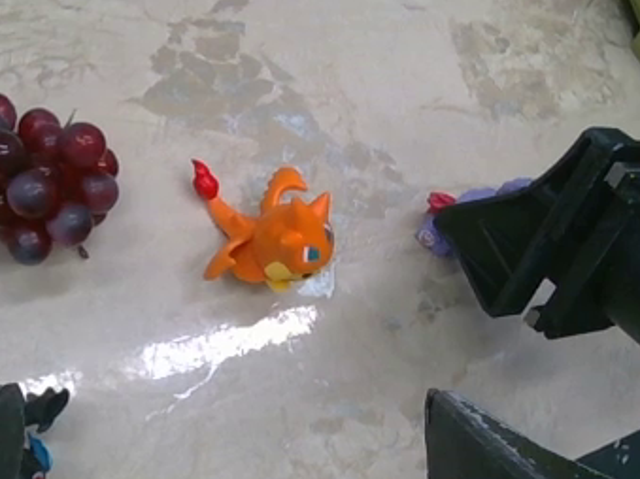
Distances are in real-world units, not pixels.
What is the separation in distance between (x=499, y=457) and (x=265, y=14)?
40.3cm

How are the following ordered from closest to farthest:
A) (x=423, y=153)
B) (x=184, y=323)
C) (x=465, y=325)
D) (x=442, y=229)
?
1. (x=184, y=323)
2. (x=442, y=229)
3. (x=465, y=325)
4. (x=423, y=153)

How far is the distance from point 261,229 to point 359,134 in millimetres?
128

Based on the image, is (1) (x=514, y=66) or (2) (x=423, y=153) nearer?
(2) (x=423, y=153)

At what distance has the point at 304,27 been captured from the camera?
47.6 centimetres

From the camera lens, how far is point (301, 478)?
36.1 centimetres

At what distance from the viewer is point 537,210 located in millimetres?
355

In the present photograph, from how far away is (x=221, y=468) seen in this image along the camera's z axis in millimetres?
348

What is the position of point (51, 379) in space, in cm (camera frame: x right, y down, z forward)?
(-12.5, 6.6, 33.1)

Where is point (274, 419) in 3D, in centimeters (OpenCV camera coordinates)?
(-2.3, 9.1, 36.8)

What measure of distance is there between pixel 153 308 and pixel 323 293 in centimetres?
9.6

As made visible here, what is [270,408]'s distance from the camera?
369 mm

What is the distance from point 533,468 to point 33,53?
1.211 feet

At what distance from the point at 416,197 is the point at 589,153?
0.499 feet

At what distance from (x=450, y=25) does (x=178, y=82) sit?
0.688ft

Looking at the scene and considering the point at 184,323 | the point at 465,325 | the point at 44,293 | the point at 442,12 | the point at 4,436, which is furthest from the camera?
the point at 442,12

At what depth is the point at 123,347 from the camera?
35.1 cm

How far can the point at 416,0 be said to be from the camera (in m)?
0.526

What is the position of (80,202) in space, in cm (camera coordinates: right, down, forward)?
(-10.4, -1.6, 31.4)

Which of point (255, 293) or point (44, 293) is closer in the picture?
point (44, 293)

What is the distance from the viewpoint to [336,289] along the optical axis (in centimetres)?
41.1

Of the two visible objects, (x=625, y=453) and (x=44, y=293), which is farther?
(x=625, y=453)

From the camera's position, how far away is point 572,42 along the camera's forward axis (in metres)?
0.575
